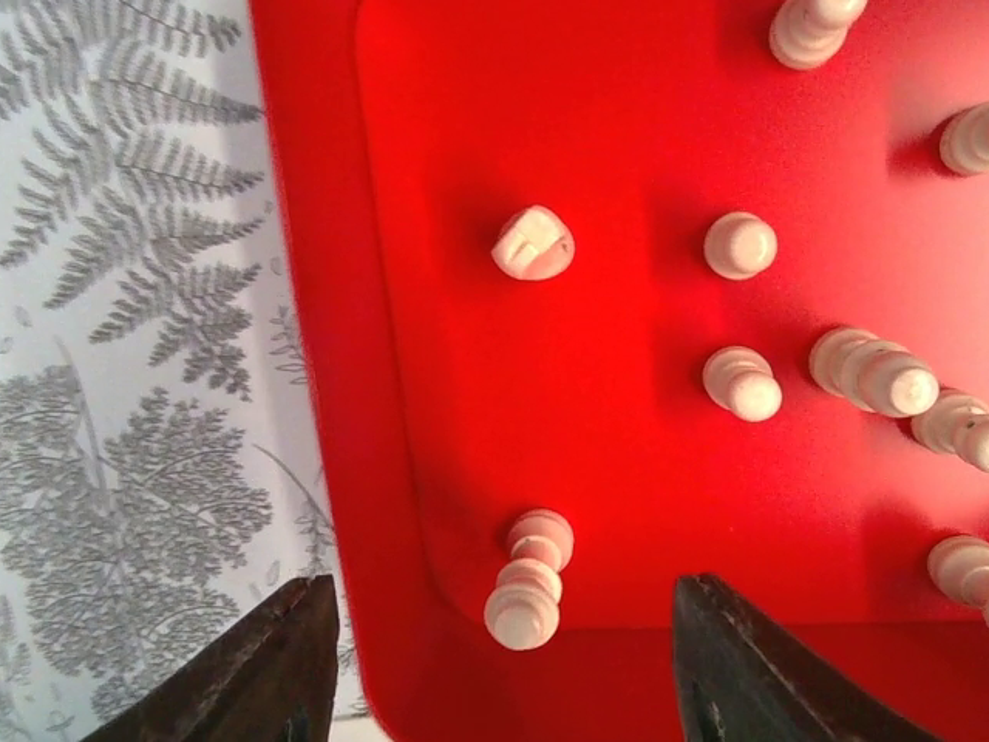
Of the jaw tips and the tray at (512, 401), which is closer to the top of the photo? The tray at (512, 401)
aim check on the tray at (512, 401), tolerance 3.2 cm Yes
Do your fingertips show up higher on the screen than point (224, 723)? Yes
